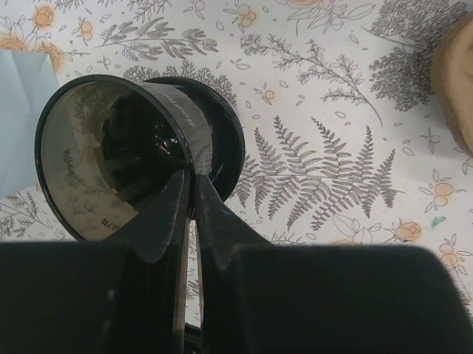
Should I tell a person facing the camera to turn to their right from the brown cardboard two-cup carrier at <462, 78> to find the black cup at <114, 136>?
yes
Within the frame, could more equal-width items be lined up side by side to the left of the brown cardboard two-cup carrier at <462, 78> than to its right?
yes
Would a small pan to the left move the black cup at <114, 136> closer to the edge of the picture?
no
